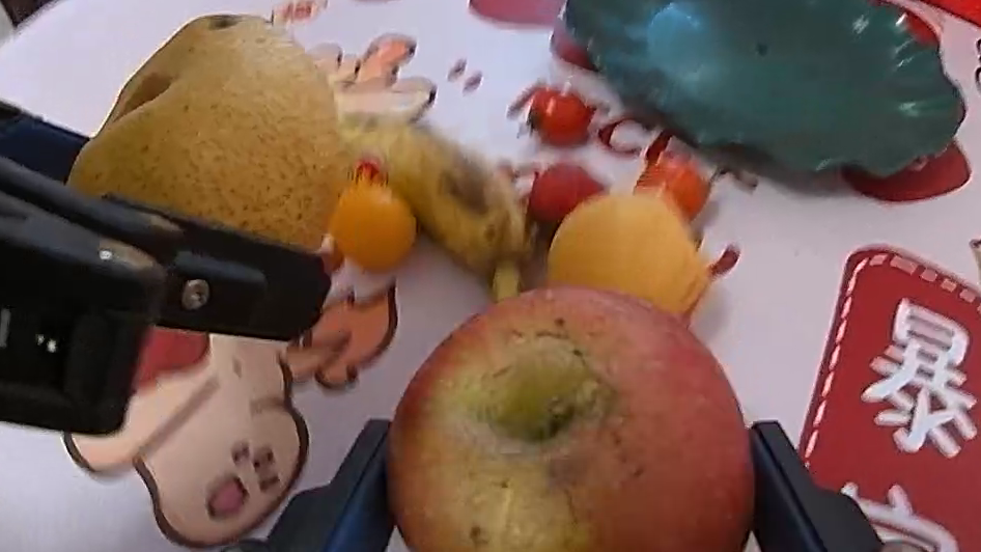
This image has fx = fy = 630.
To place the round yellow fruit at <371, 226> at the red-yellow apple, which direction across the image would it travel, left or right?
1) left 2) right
2)

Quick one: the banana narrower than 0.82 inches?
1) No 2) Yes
1)

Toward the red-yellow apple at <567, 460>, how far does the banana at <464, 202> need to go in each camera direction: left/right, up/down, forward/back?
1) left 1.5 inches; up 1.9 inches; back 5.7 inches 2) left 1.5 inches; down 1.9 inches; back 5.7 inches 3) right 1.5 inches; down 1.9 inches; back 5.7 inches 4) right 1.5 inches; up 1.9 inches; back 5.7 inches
3)

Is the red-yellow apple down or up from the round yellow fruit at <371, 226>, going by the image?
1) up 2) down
2)

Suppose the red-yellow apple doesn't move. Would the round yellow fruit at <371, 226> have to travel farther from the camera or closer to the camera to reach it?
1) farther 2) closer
2)

